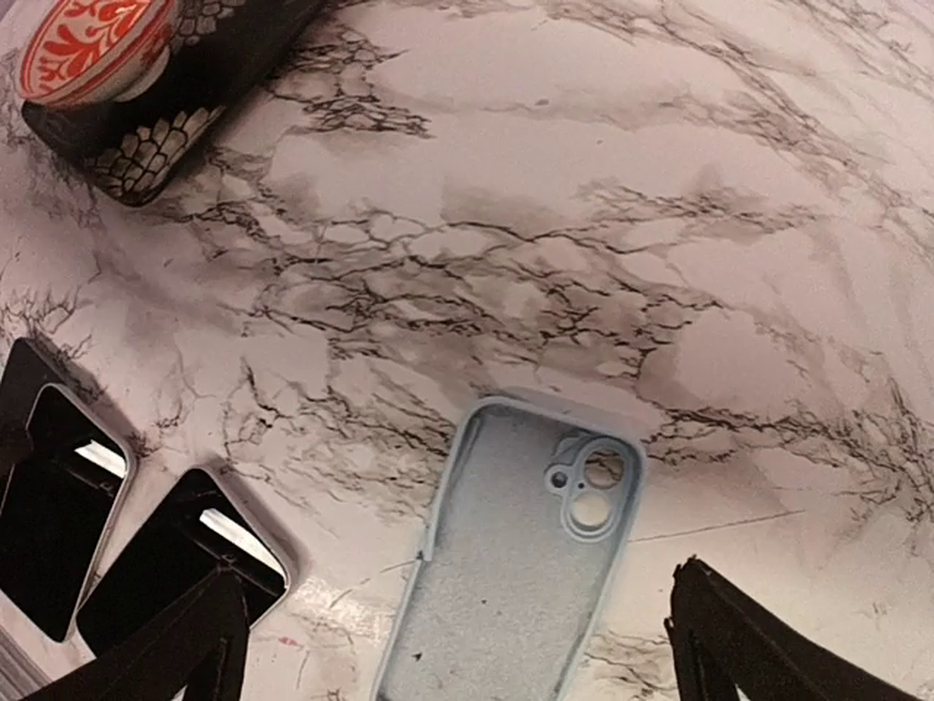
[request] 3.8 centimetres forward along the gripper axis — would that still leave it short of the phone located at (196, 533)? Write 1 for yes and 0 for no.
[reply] 1
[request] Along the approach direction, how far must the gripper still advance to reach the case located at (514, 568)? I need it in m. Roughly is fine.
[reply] 0.07 metres forward.
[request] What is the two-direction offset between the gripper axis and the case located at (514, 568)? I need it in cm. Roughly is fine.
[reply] Move 2 centimetres right and 7 centimetres down.
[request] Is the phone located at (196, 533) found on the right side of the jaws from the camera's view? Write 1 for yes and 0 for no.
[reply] 0
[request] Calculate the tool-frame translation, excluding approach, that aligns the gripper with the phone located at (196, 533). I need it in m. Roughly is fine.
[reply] It's 0.11 metres left and 0.07 metres down.
